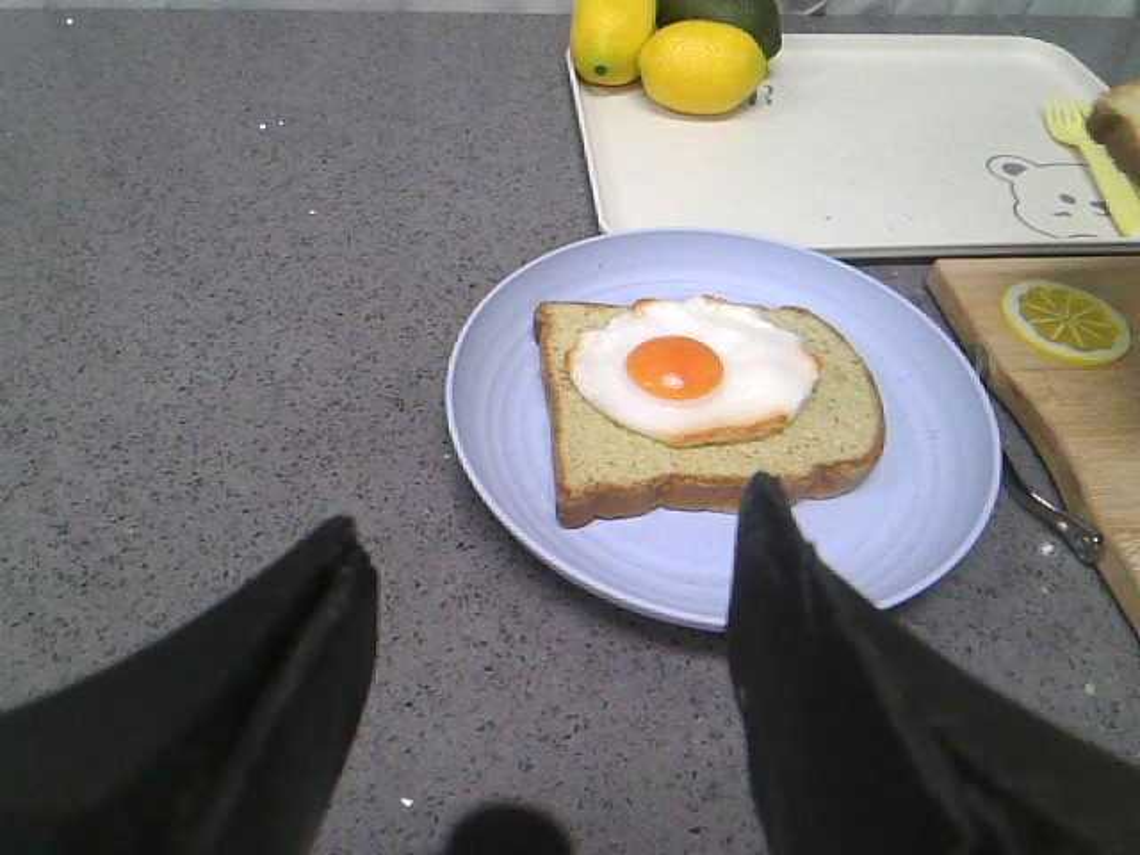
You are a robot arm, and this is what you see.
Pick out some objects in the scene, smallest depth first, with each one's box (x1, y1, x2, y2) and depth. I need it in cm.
bread slice: [534, 301, 885, 527]; 33.8 cm
metal utensil: [965, 344, 1104, 566]; 34.4 cm
light blue plate: [445, 230, 999, 631]; 35.4 cm
fried egg: [566, 296, 819, 447]; 36.4 cm
wooden cutting board: [928, 256, 1140, 632]; 37.9 cm
lemon slice: [1001, 280, 1131, 365]; 42.2 cm
yellow lemon: [639, 20, 768, 116]; 55.2 cm
white cutting board: [568, 34, 1140, 258]; 56.9 cm

